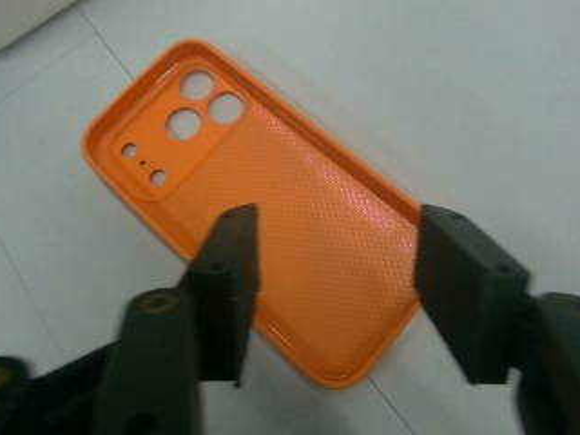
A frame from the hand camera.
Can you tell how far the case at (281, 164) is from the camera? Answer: approximately 16.9 centimeters
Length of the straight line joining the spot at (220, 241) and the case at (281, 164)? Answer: approximately 9.0 centimeters
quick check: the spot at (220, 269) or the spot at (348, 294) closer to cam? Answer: the spot at (220, 269)
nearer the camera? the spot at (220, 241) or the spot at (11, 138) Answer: the spot at (220, 241)
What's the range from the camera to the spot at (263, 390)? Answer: approximately 14.8 centimeters
